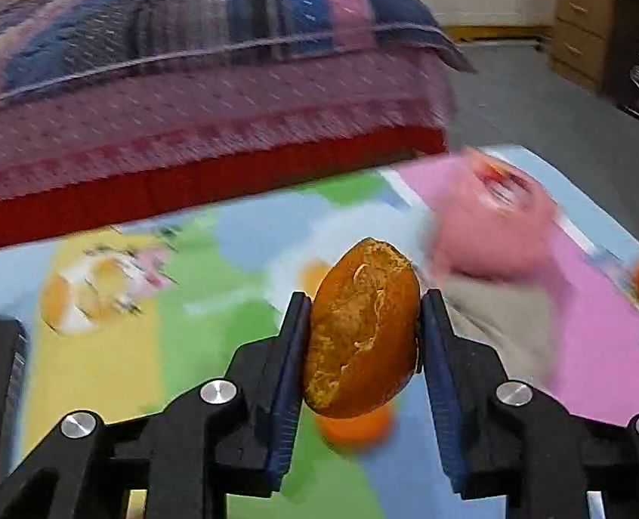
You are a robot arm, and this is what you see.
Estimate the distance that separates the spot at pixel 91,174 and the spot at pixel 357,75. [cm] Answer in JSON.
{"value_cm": 63.3}
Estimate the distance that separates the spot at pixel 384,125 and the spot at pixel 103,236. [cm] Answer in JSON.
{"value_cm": 79.3}
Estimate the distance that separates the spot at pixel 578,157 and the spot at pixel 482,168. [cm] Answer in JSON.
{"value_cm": 131.9}
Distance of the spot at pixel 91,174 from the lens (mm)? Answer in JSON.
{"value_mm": 956}
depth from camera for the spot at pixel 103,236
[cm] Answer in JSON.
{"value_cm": 34.6}
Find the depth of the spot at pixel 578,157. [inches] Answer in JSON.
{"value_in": 52.0}
